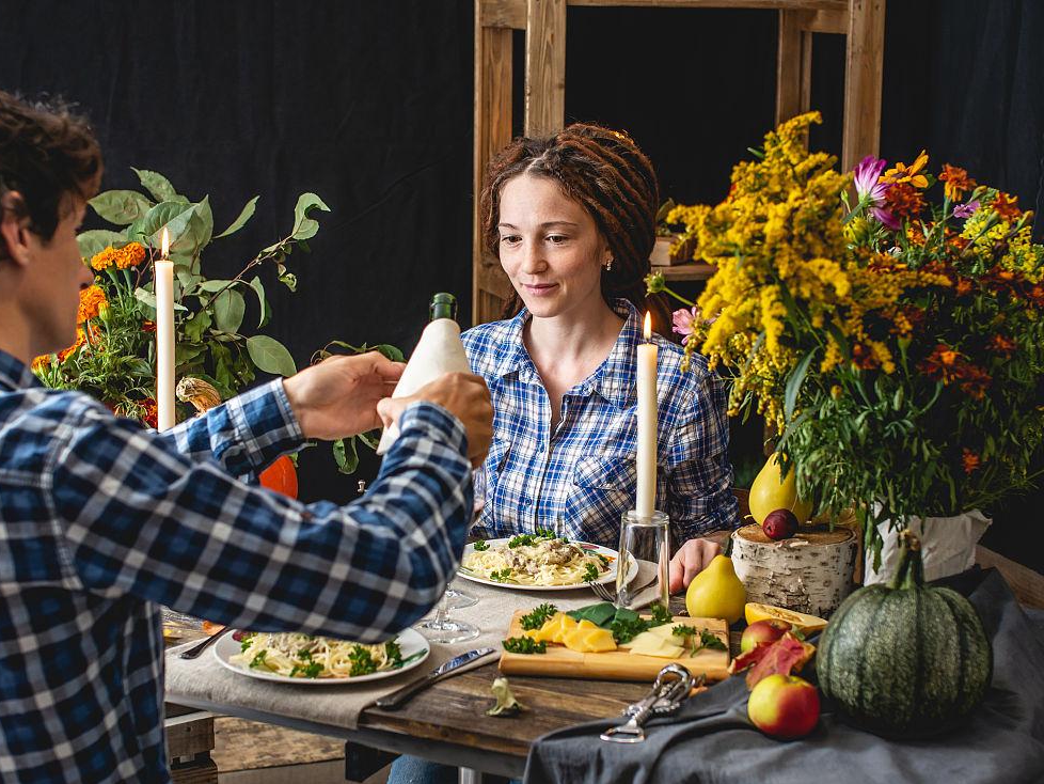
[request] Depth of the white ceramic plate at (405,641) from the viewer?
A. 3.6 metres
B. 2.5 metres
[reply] B
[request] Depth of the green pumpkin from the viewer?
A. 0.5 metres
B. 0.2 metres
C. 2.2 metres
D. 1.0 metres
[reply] C
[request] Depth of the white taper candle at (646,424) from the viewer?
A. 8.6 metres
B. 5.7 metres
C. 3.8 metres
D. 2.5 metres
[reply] D
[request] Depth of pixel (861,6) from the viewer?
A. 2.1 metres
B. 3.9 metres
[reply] B
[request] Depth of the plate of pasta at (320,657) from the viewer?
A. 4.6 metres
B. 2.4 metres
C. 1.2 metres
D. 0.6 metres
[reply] B
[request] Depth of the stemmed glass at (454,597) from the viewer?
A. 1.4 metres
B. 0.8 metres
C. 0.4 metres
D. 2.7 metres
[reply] D
